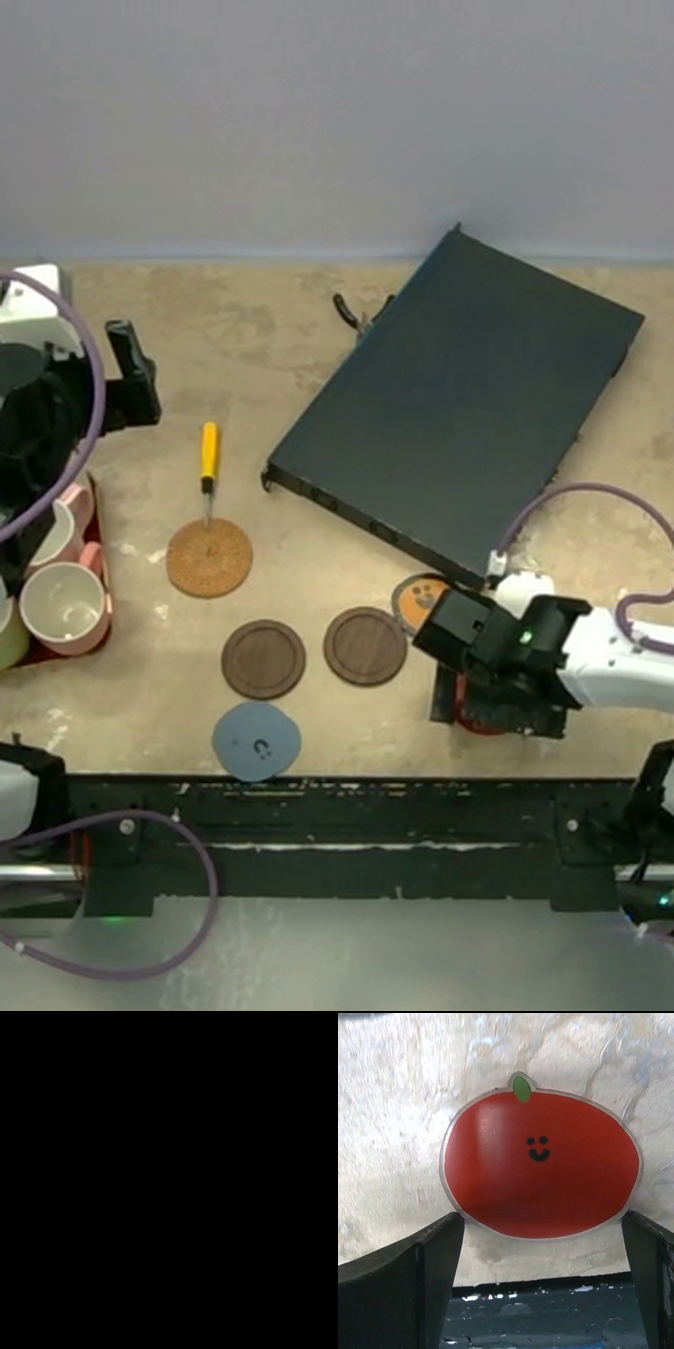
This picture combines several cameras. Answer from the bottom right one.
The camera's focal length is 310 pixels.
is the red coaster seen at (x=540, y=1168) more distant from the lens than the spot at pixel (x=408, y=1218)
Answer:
No.
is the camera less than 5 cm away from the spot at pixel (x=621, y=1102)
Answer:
No.
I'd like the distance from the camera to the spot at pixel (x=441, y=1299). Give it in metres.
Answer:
0.122 m.
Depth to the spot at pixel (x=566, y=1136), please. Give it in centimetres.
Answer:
12.4 cm.
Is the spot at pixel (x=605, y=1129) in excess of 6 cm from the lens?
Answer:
Yes.
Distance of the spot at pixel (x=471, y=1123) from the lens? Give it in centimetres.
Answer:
12.7 cm.
